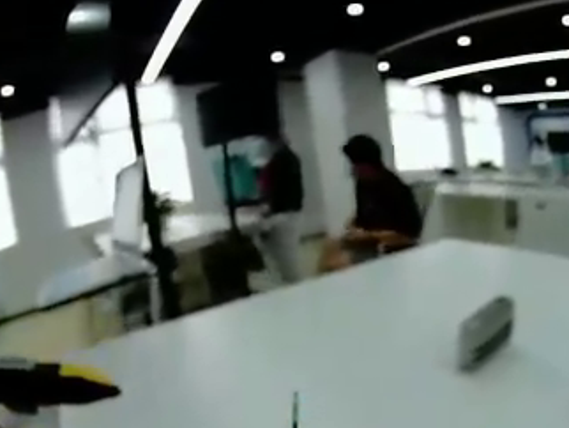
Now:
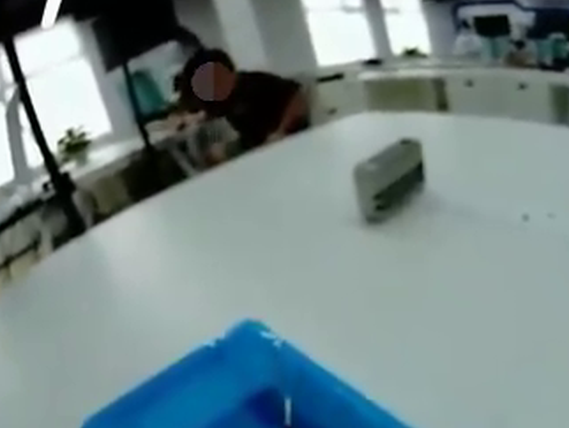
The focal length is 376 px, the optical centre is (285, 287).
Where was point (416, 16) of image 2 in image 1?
[492, 127]
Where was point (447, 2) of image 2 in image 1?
[523, 113]
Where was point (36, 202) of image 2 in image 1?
[141, 274]
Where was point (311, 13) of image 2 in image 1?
[395, 115]
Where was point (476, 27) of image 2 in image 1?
[548, 143]
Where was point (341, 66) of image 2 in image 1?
[419, 173]
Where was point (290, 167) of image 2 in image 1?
[388, 294]
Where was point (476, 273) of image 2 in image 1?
[548, 426]
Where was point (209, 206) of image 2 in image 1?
[315, 321]
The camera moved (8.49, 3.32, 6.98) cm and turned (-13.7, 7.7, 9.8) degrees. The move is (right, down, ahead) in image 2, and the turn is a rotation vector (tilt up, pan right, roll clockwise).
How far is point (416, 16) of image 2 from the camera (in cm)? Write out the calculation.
Same point in image 1: (492, 127)
Lens distortion: too large to triangulate
Estimated depth ≈ 502.9 cm
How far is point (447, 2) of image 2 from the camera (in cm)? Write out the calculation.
Same point in image 1: (523, 113)
Lens distortion: too large to triangulate
Estimated depth ≈ 463.9 cm
